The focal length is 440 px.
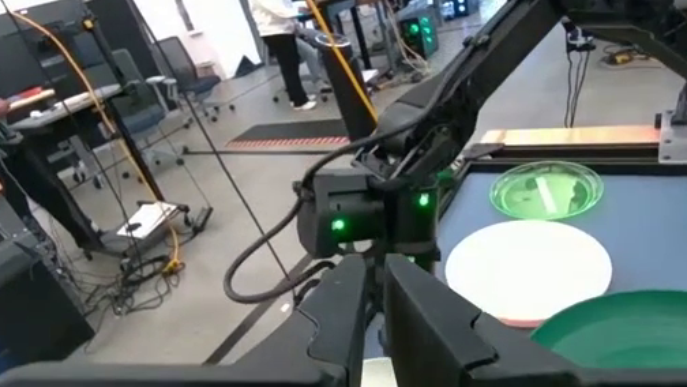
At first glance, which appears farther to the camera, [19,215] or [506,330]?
[19,215]

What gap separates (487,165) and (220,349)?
1569mm

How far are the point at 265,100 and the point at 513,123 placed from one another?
11.074ft

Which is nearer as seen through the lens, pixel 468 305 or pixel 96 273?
pixel 468 305

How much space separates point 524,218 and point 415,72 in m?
4.45

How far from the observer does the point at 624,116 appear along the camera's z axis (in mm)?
2794

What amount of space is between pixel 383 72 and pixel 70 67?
3.29m

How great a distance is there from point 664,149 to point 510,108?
287.7 centimetres

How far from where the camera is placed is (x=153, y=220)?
293.3cm

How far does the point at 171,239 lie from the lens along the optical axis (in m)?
2.92

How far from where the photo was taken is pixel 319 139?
12.808 feet

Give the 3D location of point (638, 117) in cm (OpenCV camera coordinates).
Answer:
(182.0, -46.6, 273.4)

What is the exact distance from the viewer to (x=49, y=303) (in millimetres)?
2126

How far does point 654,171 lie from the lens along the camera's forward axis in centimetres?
65.1

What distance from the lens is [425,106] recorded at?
40.4cm

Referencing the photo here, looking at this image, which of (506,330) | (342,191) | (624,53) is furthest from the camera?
(624,53)

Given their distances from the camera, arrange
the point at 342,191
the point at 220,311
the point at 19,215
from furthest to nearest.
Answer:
the point at 19,215 → the point at 220,311 → the point at 342,191

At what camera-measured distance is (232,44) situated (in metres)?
5.77

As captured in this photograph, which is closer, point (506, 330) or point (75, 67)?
point (506, 330)

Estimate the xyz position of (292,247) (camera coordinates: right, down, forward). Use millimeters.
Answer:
(-289, 304, 2484)

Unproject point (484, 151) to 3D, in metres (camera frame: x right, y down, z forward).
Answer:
(0.265, -0.078, 0.836)

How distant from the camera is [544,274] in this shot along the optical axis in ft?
1.76

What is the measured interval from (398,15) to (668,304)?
5004 mm
